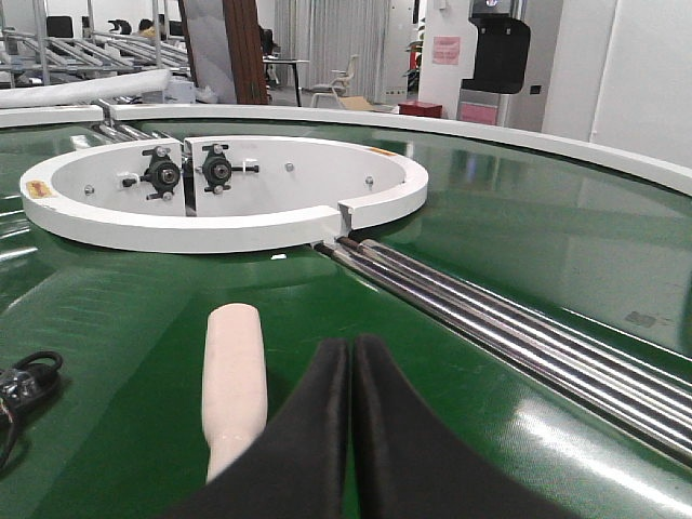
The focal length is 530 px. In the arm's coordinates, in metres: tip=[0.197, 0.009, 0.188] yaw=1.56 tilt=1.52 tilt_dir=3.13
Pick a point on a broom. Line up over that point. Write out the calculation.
Broom: at (236, 380)
Where the gripper would land: below the picture
Gap right in the picture ≈ -0.057 m
Gap up in the picture ≈ 0.164 m
Picture right, in the arm's axes = (cos(yaw), sin(yaw)) = (cos(1.56), sin(1.56)) = (0.011, 1.000)
Picture up, in the arm's axes = (-sin(yaw), cos(yaw)) = (-1.000, 0.011)
Move = gap right * picture right + gap up * picture up = -0.057 * (0.011, 1.000) + 0.164 * (-1.000, 0.011) = (-0.165, -0.055) m
Target = tip + move = (0.197, 0.009) + (-0.165, -0.055) = (0.032, -0.046) m
Length of the move = sqrt((-0.165)^2 + (-0.055)^2) = 0.174 m
Already lined up (within 0.02 m)? 0.174 >= 0.02, so no
